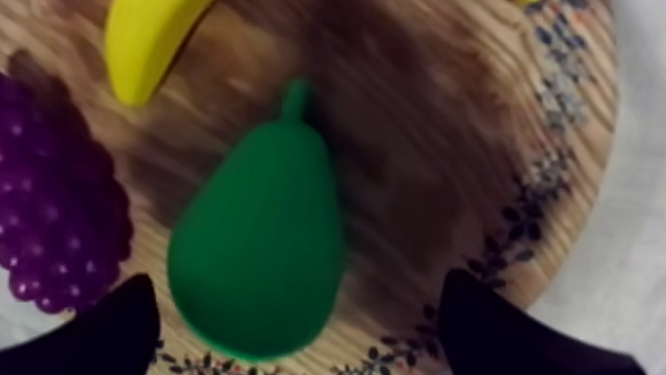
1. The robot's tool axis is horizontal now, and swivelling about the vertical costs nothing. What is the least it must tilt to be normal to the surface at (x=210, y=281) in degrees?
approx. 72 deg
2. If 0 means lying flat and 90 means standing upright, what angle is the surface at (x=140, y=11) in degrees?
approx. 10 deg
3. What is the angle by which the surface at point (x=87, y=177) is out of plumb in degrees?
approx. 2 deg
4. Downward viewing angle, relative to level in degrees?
approx. 65 deg
